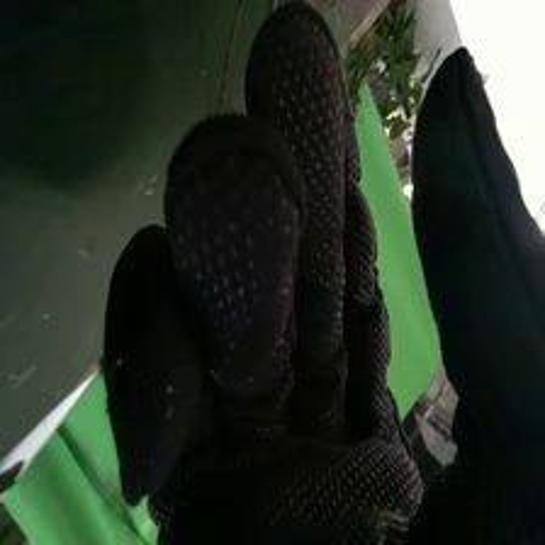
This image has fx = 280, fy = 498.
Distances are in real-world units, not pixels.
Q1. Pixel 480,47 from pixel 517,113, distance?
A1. Approximately 48 centimetres.

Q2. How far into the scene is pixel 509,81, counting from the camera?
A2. Approximately 230 centimetres.

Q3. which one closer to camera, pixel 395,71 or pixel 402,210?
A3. Pixel 402,210.

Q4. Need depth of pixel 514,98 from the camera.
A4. Approximately 233 centimetres.

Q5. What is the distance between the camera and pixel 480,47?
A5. Approximately 229 centimetres.

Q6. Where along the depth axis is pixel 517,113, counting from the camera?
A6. Approximately 237 centimetres.

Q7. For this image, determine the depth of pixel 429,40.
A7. Approximately 257 centimetres.

